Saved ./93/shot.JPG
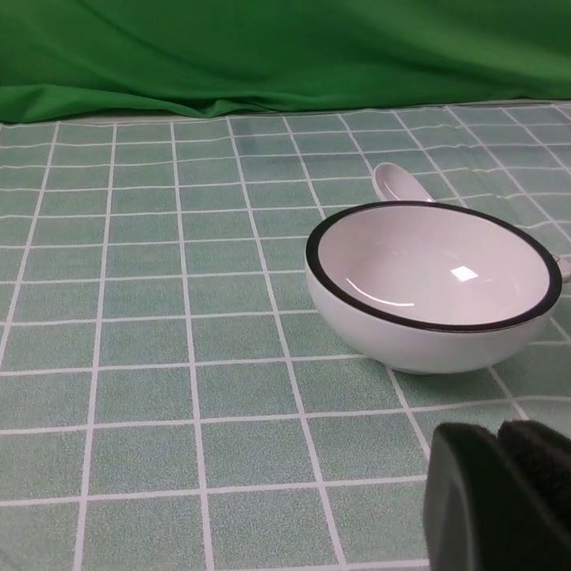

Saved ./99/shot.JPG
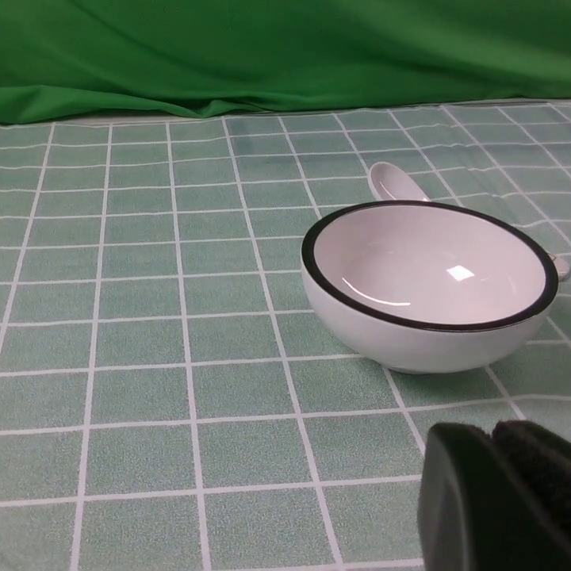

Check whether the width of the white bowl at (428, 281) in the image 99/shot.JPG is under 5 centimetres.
no
